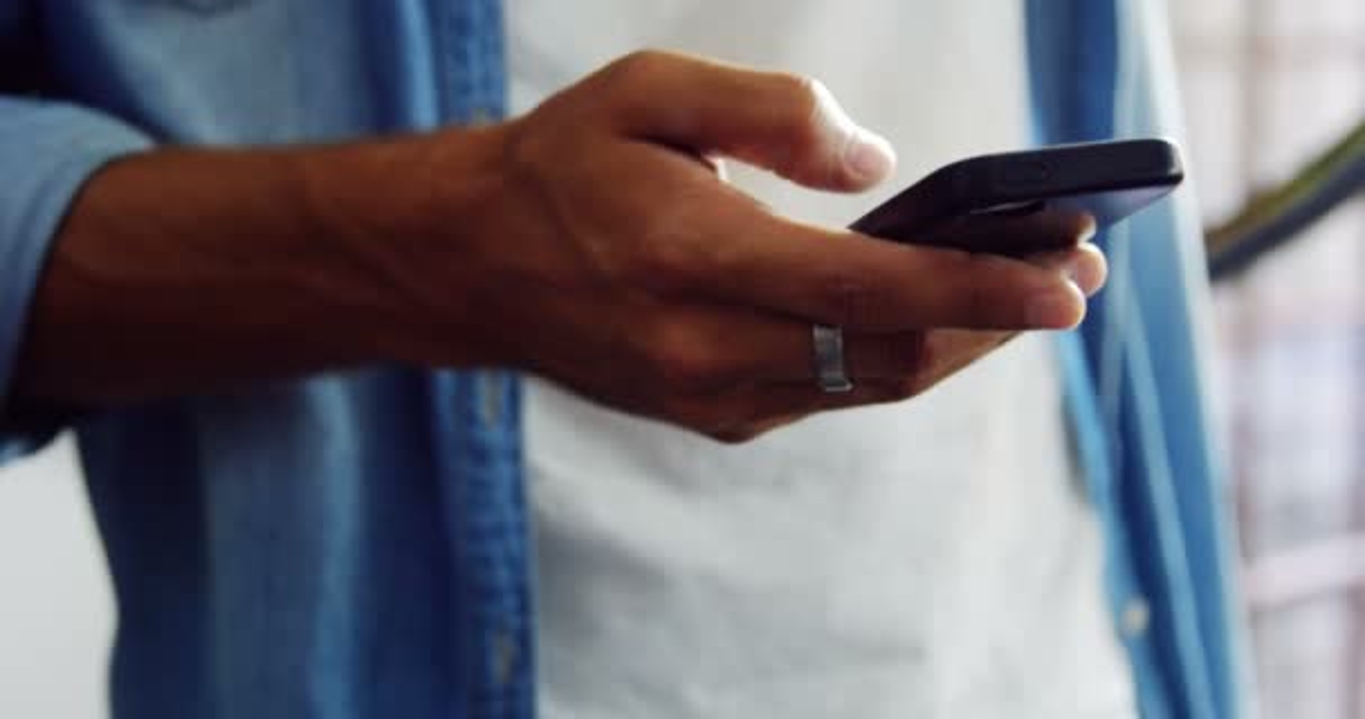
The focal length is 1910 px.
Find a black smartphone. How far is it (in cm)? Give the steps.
Location: (1029, 196)
Edges: (852, 228), (1182, 167)
Span in the image = √((1182 − 852)² + (228 − 167)²) = 336 px
Physical span ≈ 8.8 cm
Distance from the camera = focal length × physical span ÷ span in the image = 1910 × 8.8 ÷ 336 = 50.0 cm
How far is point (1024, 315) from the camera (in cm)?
52.4
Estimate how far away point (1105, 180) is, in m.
0.496
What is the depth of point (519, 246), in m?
0.554
